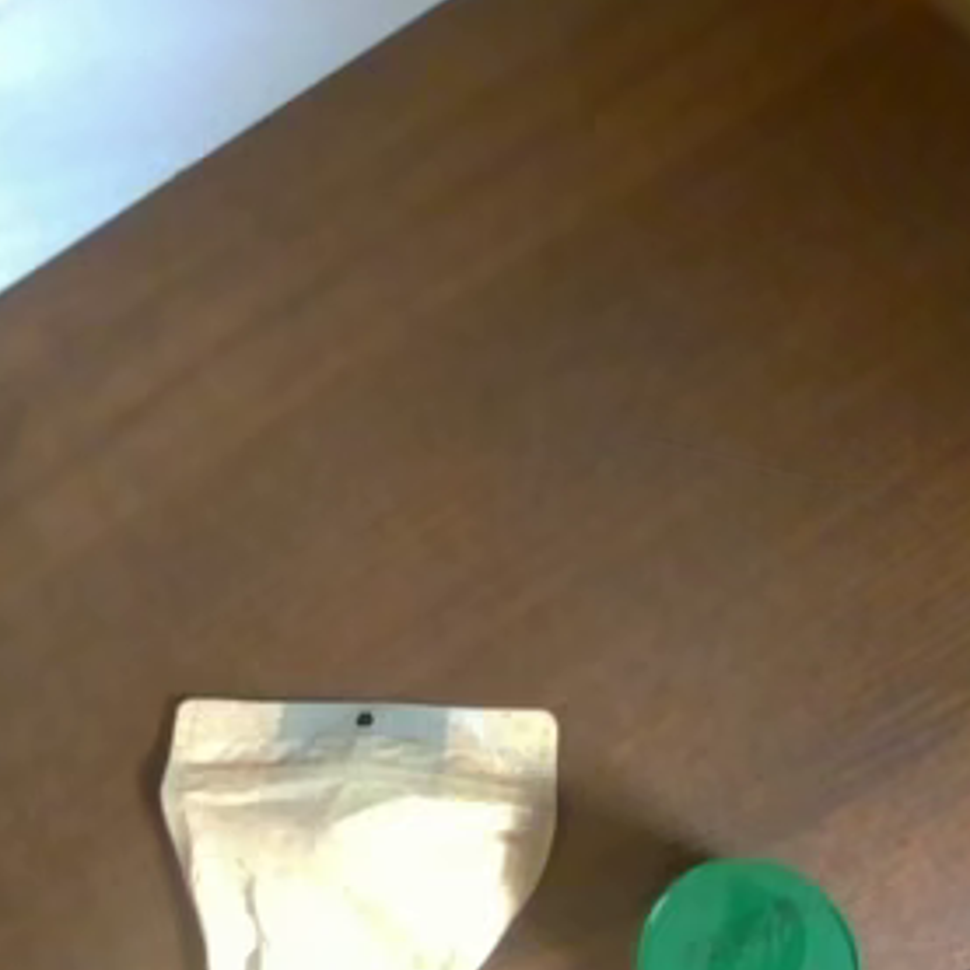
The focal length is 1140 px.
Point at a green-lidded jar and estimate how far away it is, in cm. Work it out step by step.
Location: (747, 964)
Endpoints: (639, 966), (856, 966)
Size in the image = 856 − 639 = 217 px
True size ≈ 6.4 cm
Depth = focal length × true size / size in the image = 1140 × 6.4 / 217 = 33.6 cm
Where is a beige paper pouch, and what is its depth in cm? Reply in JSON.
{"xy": [358, 810], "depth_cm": 43.1}
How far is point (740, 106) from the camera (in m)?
0.525
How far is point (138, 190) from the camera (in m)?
0.570
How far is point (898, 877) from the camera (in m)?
0.421
